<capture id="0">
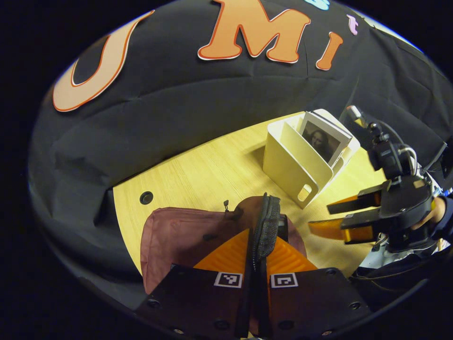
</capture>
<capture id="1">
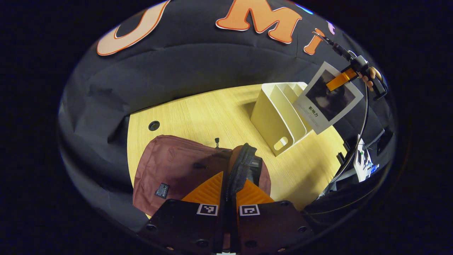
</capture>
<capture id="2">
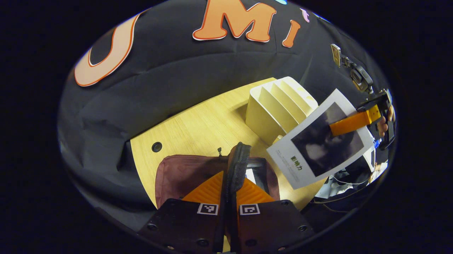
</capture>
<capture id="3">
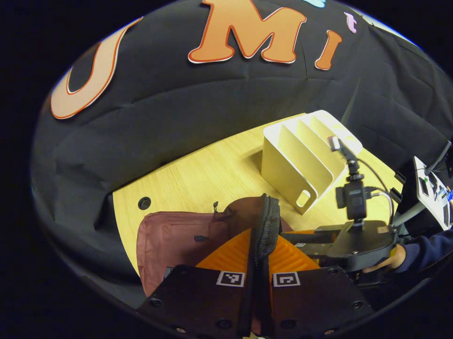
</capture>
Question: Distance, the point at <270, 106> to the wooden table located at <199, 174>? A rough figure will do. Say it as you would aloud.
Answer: Four hundred thirty-five millimetres.

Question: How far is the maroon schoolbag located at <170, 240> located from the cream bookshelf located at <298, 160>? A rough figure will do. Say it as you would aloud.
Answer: Four hundred thirty-two millimetres.

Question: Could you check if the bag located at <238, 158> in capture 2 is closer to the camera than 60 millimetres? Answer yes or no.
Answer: No.

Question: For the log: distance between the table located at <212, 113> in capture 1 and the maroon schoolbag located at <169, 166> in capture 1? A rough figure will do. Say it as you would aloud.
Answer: Three hundred twenty-five millimetres.

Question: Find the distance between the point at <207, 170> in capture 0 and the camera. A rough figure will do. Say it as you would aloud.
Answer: Five hundred forty-eight millimetres.

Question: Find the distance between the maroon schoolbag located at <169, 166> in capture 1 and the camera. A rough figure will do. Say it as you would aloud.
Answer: Two hundred sixty-six millimetres.

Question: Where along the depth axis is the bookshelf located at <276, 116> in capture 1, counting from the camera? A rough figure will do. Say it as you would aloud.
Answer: Three hundred forty-three millimetres.

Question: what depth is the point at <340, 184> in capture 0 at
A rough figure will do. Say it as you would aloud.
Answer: Four hundred sixty-seven millimetres.

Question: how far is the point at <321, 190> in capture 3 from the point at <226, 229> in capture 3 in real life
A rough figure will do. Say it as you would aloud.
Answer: Three hundred millimetres.

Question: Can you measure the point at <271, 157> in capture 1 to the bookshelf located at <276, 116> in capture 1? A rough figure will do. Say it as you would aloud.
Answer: One hundred eighty-seven millimetres.

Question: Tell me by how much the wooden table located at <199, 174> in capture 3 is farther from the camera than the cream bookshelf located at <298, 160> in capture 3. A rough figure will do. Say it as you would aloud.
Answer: One hundred twenty-two millimetres.

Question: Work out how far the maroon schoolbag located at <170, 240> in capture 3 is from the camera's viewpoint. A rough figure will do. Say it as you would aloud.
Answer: Two hundred ninety-nine millimetres.

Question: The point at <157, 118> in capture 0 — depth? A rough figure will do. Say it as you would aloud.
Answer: Three hundred eighty-nine millimetres.

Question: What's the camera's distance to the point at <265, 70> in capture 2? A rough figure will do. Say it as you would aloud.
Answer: Six hundred seventeen millimetres.

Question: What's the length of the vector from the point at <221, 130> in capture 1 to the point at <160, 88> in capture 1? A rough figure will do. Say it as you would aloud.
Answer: Three hundred thirty-six millimetres.

